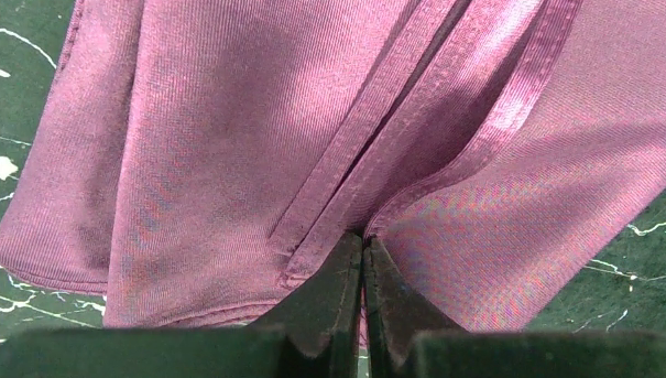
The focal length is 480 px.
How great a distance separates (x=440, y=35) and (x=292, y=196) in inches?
2.38

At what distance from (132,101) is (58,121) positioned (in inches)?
0.76

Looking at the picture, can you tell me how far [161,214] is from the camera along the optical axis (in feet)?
0.438

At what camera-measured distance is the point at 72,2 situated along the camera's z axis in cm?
11.4

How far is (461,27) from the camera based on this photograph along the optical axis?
117mm

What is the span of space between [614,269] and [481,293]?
0.061 meters

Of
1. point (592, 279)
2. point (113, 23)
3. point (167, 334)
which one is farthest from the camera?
point (592, 279)

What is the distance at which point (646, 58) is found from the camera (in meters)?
0.117

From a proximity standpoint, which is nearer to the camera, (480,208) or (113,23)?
(113,23)

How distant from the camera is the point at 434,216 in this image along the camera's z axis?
139 mm

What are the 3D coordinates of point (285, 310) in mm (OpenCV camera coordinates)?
(-8, 22, 88)

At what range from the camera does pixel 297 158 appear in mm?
134

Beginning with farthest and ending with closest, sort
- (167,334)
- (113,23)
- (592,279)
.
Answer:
(592,279)
(113,23)
(167,334)

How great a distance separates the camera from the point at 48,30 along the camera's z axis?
0.383 feet

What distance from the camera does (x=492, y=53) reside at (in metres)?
0.120

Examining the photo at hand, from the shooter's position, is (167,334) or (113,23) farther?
(113,23)

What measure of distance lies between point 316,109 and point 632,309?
147 mm

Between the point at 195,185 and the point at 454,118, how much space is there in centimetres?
7.3

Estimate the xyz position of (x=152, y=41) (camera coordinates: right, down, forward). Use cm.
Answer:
(-4.2, -3.4, 11.3)

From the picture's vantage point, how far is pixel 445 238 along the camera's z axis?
0.141 m

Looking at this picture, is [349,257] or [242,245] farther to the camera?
[242,245]

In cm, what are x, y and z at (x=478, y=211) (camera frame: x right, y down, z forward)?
(4.3, 0.6, 13.7)

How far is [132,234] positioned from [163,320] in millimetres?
33
